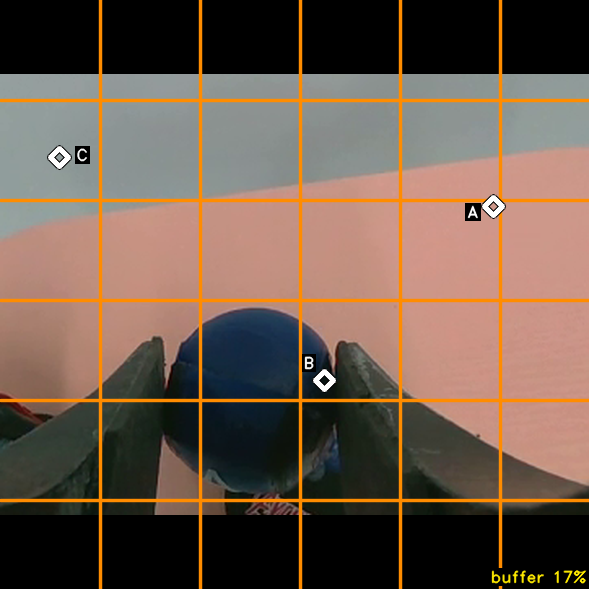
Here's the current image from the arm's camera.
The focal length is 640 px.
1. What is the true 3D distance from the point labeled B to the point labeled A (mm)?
The distance is about 172 mm.
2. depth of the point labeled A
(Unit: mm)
Its depth is about 282 mm.
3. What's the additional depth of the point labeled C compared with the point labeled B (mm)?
Something like 465 mm.
